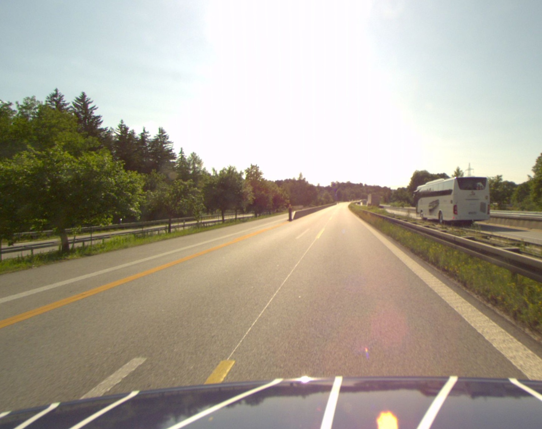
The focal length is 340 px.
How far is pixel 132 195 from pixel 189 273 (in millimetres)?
9950

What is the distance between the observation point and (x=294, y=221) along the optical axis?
99.8ft

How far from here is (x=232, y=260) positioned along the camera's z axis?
428 inches

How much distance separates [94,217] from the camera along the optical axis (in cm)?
1770

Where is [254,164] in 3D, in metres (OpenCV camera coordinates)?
(-1.98, -7.47, 52.22)

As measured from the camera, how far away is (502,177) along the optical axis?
18582mm

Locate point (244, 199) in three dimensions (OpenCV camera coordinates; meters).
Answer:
(-2.18, -1.45, 34.39)

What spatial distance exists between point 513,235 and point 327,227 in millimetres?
10945

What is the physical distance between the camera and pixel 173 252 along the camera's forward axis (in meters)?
13.1

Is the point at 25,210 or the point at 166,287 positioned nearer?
the point at 166,287

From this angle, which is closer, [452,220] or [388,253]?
[388,253]

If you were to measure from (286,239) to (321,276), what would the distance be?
823 centimetres

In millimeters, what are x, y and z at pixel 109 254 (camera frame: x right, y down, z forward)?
(-5626, 1421, 13875)

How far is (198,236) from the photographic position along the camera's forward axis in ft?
64.8

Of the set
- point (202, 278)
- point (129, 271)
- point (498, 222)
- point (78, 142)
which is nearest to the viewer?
point (202, 278)

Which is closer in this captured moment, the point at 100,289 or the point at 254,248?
the point at 100,289

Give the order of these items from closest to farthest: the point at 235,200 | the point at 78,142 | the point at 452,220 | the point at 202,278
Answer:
the point at 202,278
the point at 452,220
the point at 235,200
the point at 78,142

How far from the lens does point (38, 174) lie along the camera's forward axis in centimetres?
1413

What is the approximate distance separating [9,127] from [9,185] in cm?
4102

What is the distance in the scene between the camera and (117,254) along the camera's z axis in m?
13.6

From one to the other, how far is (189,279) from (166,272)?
126 centimetres

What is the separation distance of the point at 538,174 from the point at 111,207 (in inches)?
3229

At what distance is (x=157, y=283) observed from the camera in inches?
323
